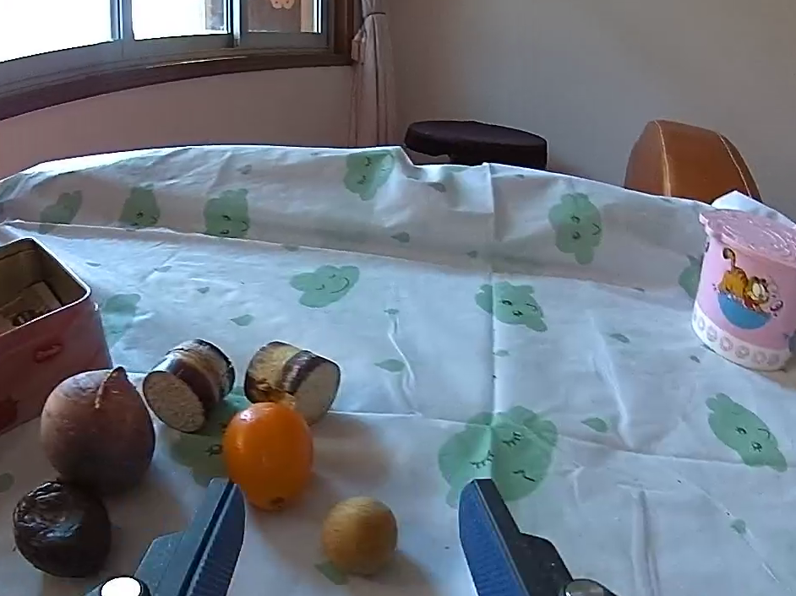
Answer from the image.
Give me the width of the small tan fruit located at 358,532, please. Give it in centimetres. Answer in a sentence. It measures about 2.5 centimetres.
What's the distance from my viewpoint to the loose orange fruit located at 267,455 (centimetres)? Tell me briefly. Maybe 18.0 centimetres.
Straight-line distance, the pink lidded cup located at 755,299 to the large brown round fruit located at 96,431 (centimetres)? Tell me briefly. Looks like 36.1 centimetres.
